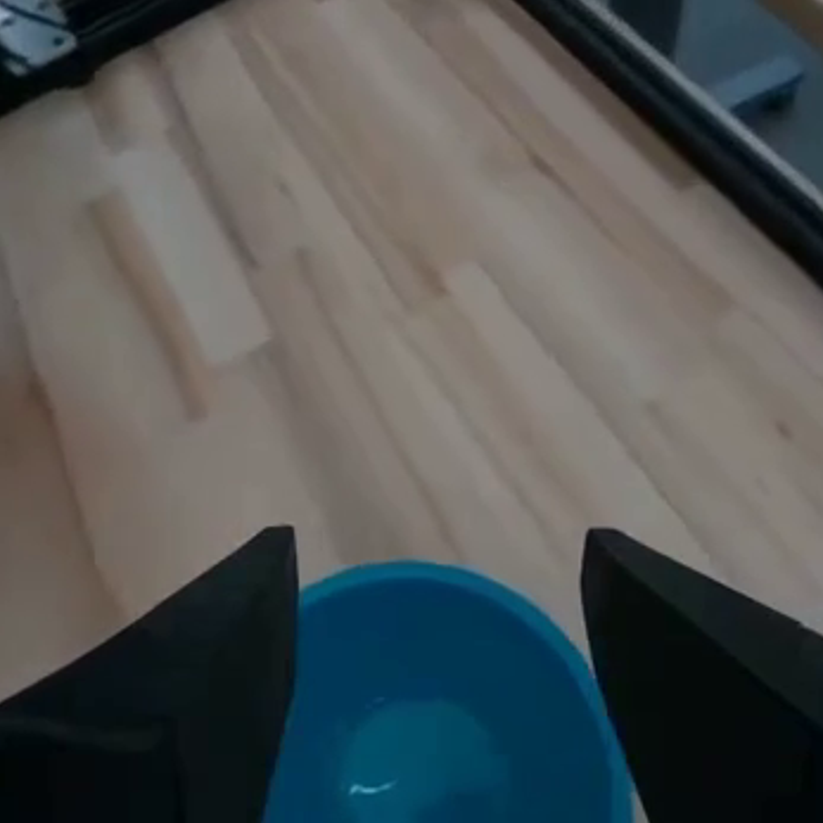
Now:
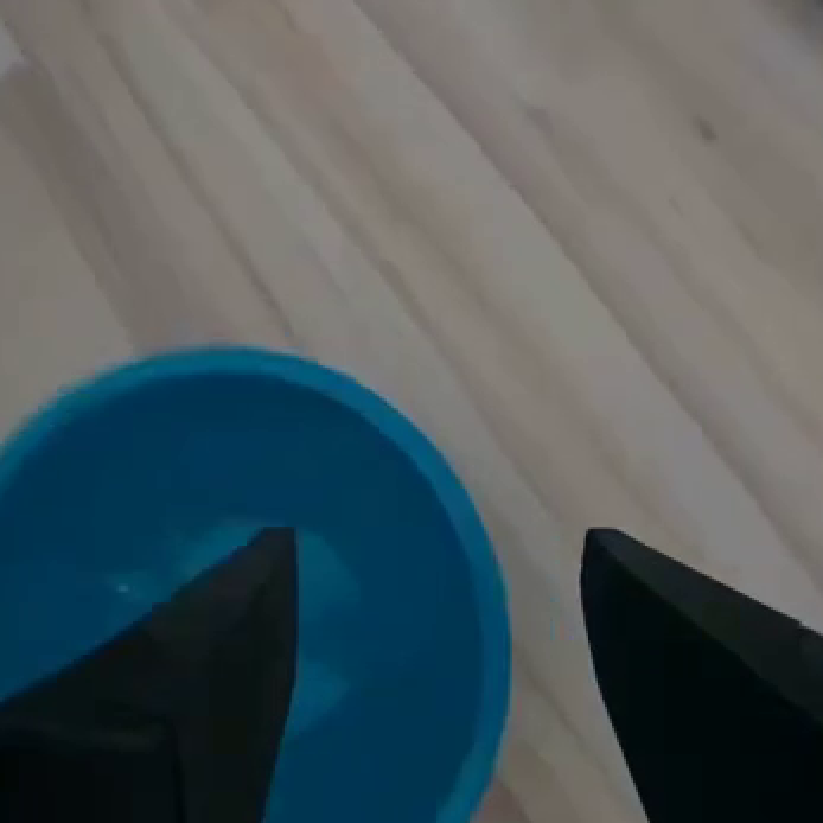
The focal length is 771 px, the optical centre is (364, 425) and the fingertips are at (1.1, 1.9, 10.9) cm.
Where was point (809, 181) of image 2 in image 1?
out of view
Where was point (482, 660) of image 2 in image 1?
[610, 818]
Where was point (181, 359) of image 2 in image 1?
[376, 569]
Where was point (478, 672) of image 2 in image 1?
out of view
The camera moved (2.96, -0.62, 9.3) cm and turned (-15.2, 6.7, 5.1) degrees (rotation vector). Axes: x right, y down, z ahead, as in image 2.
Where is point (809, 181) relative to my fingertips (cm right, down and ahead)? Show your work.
Match in image 1: out of view, so can't triangulate
Depth ≈ 25.8 cm
Right of the camera ≈ 15.1 cm
Down from the camera ≈ -8.3 cm
Offset = (right, down, depth) − fingertips = (15.1, -8.3, 25.8) − (1.1, 1.9, 10.9) = (14.0, -10.2, 14.9) cm
Would the fingertips close on that exact spot? no
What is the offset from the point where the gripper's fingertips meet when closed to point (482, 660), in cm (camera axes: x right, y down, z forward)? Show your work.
Match in image 1: (610, 818)
Lens distortion: small
With the camera's turn undone = (610, 818) rotated by (15.2, -6.7, -5.1) degrees = (518, 562)
Parallax in y = 562 − 660 = -98 px
Pixels from centre = 562 − 425 = 137 px
Depth = (focal length × move down − pixels from centre × move ahead) / parallax = (771 × (-0.62) − 137 × 9.3) / (-98) = (-478.02 − 1274.1) / (-98) = -1752.12 / (-98) = 17.9 cm
Right of the camera = (x − centre x) × depth / focal length = (482 − 364) × 17.9 / 771 = 2.7 cm
Down from the camera = (y − centre y) × depth / focal length = (660 − 425) × 17.9 / 771 = 5.5 cm
Offset = (right, down, depth) − fingertips = (2.7, 5.5, 17.9) − (1.1, 1.9, 10.9) = (1.6, 3.6, 7.0) cm
Would the fingertips close on that exact spot? no
